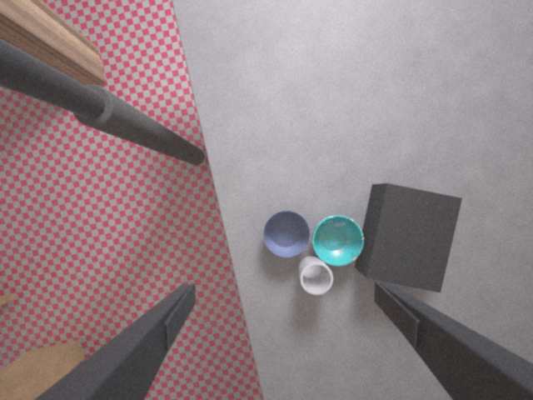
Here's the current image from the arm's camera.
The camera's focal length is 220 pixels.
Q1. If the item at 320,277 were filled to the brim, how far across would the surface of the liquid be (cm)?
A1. 5.5 cm

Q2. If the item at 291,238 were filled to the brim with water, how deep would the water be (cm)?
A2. 3.6 cm

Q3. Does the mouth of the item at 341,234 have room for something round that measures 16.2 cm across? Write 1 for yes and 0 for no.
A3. 0

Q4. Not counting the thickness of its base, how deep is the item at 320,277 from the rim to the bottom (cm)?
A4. 6.0 cm

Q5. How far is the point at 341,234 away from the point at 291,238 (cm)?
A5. 11.2 cm

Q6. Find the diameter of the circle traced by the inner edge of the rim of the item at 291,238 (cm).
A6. 9.5 cm

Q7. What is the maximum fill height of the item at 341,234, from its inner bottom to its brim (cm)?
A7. 3.6 cm

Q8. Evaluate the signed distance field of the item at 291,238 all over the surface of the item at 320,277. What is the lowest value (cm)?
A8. 2.1 cm

